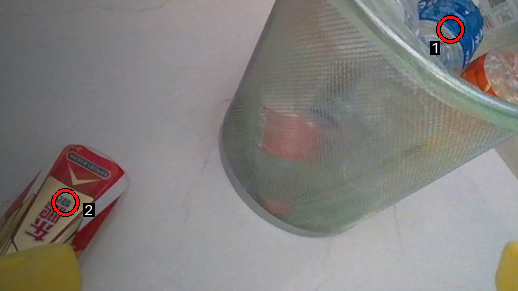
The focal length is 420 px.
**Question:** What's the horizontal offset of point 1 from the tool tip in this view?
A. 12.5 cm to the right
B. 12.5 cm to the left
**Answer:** A.

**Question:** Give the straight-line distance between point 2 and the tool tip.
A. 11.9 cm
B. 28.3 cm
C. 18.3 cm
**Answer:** B.

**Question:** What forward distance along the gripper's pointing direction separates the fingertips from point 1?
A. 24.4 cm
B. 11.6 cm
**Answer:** A.

